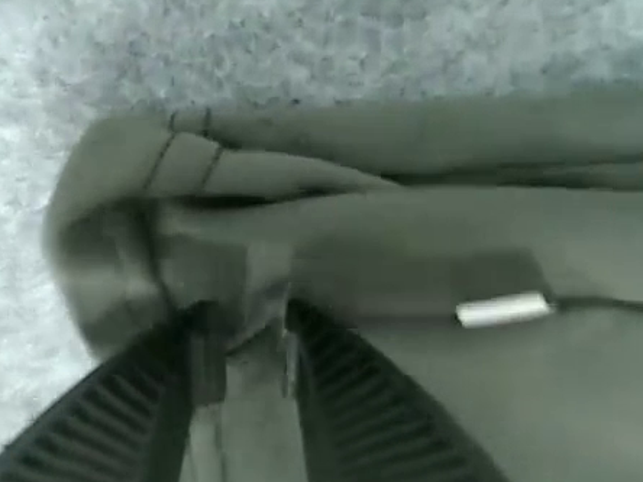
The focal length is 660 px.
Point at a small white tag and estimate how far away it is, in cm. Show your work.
Position in the image: (527, 306)
Endpoints: (458, 317), (550, 303)
Size in the image = sqrt((550 - 458)**2 + (317 - 303)**2) = 93 px
Actual size ~ 1.7 cm
Depth = focal length * actual size / size in the image = 660 * 1.7 / 93 = 12.1 cm
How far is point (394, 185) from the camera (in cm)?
12.3
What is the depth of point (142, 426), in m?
0.097
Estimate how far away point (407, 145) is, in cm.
12.4
